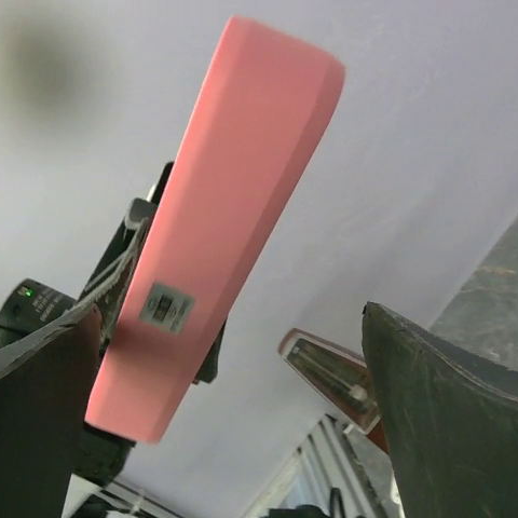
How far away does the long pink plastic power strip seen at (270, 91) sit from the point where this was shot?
It's about 10.6 cm away.
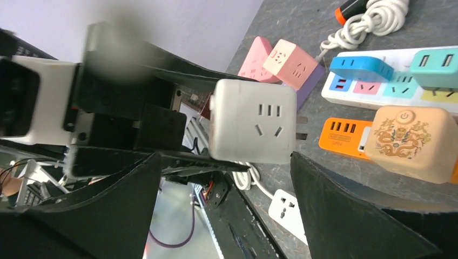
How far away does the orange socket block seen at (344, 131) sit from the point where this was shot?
It's about 32.3 cm away.
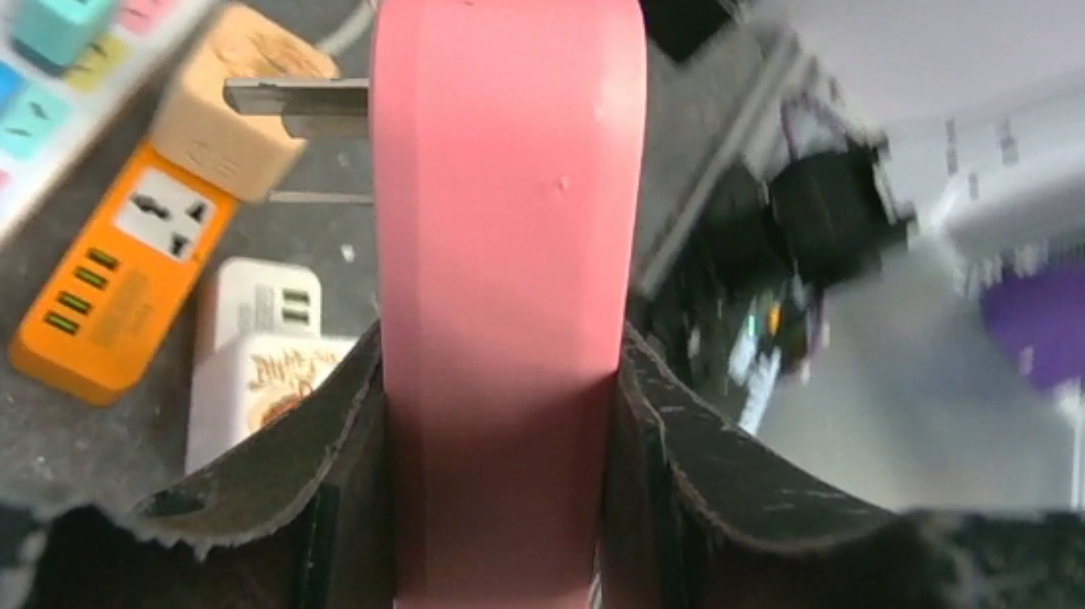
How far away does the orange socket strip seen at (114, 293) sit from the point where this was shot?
It's about 34.9 cm away.
